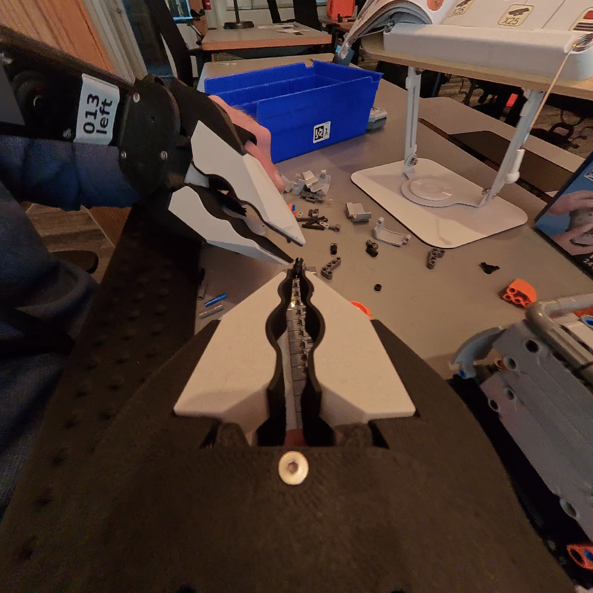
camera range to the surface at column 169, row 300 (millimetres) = 243
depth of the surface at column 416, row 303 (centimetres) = 26
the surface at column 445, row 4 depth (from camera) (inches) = 10
